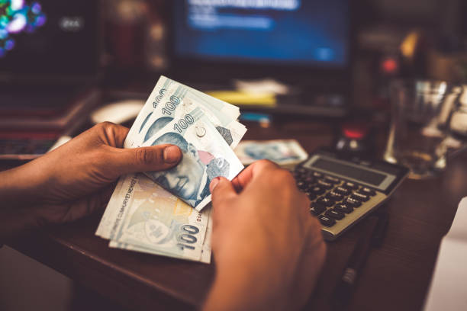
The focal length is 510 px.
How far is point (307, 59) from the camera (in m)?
0.945
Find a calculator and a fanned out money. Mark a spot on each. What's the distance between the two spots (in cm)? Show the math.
Calculator: at (345, 188), depth ≈ 58.2 cm
Fanned out money: at (178, 186), depth ≈ 54.8 cm
Offset in the image plane ≈ 18.4 cm
Depth offset = 58.2 − 54.8 = 3.4 cm
Straight-line distance = √(offset in the image plane² + depth offset²) = √(18.4² + 3.4²) = 18.7 cm
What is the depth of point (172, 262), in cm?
48.4
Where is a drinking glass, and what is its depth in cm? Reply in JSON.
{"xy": [420, 125], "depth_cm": 76.1}
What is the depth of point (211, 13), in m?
0.960
